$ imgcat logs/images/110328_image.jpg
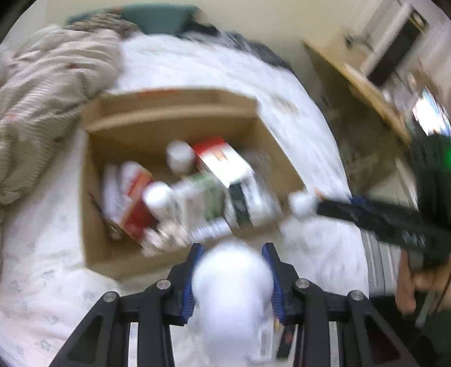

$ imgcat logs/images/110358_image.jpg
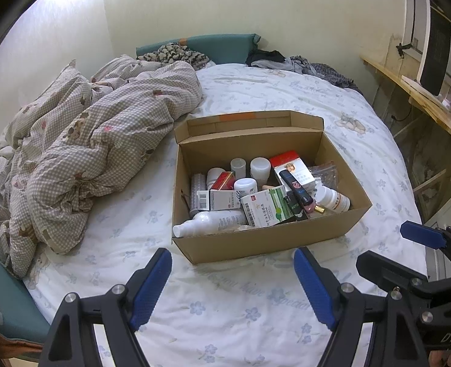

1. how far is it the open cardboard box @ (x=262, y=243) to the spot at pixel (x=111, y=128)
35.3 cm
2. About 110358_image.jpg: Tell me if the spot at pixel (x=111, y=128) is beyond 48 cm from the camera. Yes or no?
no
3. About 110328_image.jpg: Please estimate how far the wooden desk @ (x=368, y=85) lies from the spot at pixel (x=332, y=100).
68.5 cm
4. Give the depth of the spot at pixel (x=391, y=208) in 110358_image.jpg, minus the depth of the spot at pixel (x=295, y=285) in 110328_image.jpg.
23.2 cm
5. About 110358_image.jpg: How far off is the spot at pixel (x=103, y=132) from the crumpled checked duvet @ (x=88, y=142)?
5.5 cm
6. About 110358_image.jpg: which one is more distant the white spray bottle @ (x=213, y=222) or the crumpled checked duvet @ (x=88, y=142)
the crumpled checked duvet
